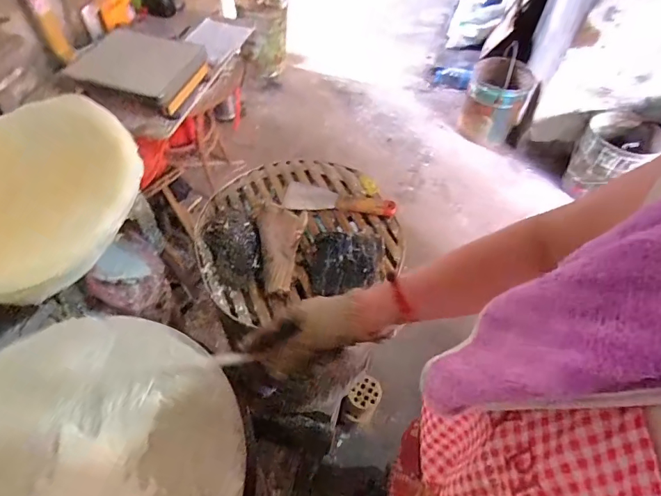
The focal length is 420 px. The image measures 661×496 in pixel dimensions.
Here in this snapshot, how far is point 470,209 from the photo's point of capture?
1.836 meters

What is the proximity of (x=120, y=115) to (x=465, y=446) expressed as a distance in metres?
1.284

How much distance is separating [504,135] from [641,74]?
22.71 inches

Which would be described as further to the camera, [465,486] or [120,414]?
[120,414]

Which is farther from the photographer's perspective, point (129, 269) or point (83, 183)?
point (129, 269)

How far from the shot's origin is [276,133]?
1.985 metres

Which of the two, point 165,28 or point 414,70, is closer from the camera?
point 165,28

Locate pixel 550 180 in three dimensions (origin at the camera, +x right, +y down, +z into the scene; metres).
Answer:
(0.998, -0.307, 1.904)

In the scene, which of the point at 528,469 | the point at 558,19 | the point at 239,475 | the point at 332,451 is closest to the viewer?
the point at 528,469

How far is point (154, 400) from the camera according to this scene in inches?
19.21

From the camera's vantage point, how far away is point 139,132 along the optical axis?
1.266 meters

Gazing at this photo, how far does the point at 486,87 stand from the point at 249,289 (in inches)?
68.21

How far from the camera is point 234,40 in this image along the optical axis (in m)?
1.455

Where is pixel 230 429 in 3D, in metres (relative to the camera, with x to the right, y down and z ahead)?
(-0.113, 0.205, 0.475)

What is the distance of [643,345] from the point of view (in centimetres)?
18.5

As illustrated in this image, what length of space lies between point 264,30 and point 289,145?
2.028ft

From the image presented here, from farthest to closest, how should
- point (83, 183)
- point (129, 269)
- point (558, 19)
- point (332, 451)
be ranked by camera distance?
point (558, 19) → point (332, 451) → point (129, 269) → point (83, 183)

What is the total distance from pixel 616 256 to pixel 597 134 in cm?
196.4

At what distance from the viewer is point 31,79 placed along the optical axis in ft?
4.115

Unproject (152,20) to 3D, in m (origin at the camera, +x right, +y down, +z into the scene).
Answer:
(-0.655, -0.837, 1.548)

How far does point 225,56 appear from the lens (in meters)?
1.467

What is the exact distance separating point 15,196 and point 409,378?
1.058 meters

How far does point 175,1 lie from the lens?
1.575 metres
